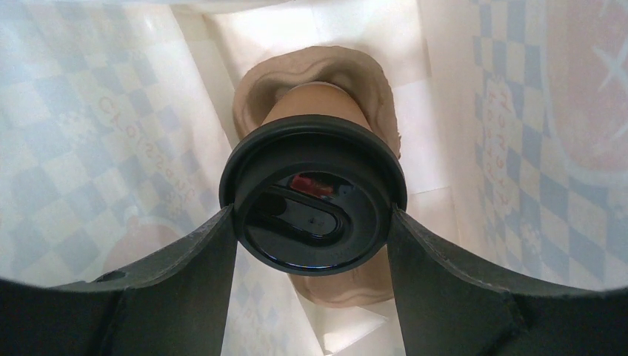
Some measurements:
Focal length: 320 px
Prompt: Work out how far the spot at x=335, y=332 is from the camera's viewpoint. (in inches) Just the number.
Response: 12.9

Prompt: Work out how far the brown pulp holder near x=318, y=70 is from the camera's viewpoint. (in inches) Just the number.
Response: 8.8

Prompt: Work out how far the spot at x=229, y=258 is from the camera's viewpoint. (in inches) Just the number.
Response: 4.9

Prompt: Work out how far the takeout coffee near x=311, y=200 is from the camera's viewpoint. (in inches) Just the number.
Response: 5.4

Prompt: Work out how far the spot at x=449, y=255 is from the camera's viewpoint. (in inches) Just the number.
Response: 3.6

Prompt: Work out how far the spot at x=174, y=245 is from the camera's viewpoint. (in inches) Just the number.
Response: 3.9

